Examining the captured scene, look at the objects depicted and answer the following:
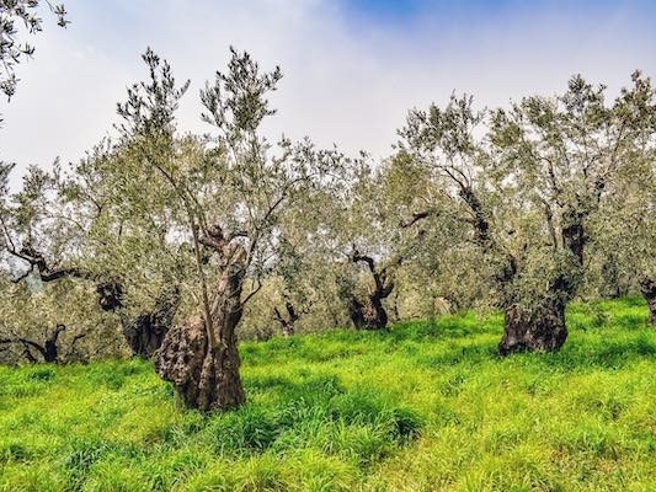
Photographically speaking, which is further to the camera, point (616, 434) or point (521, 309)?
point (521, 309)

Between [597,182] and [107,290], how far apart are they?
77.7 ft

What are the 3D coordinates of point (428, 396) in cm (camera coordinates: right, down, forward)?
(282, 421, 1438)

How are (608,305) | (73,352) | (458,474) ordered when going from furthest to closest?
(73,352)
(608,305)
(458,474)

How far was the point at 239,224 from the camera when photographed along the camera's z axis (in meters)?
23.9

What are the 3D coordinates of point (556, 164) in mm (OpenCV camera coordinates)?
(9143, -3270, 20558)

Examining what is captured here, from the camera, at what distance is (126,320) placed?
28.3 m

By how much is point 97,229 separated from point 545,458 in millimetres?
18238

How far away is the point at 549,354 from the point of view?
18.8 meters

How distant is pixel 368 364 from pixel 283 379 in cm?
391

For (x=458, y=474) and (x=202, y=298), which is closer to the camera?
(x=458, y=474)

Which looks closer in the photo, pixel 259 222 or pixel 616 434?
pixel 616 434

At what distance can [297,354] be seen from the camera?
25.4m

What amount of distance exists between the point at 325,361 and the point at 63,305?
767 inches

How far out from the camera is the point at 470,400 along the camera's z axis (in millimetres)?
13880

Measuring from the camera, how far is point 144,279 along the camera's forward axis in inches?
647

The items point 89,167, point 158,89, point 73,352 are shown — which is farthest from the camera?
point 73,352

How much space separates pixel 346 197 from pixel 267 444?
22300mm

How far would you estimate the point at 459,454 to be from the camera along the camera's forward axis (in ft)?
31.9

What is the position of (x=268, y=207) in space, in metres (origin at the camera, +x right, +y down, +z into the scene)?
(-1.84, -1.21, 16.03)

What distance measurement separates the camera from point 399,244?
2702 cm

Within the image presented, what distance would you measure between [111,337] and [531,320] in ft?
108

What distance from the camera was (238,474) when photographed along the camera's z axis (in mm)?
9217
